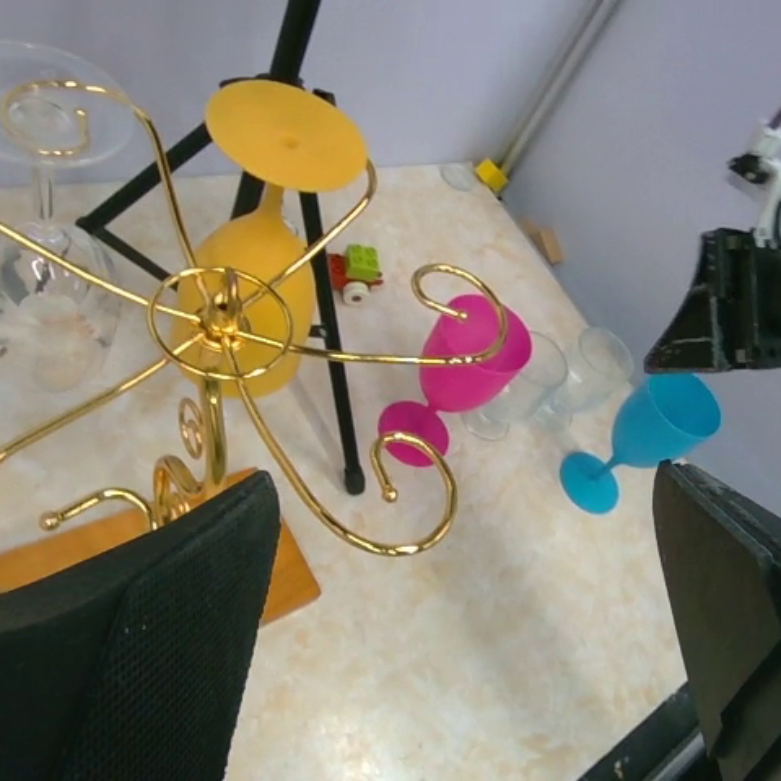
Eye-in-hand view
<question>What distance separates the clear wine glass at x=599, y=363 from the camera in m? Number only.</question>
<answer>0.72</answer>
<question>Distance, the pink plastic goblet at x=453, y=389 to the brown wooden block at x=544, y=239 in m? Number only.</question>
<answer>0.50</answer>
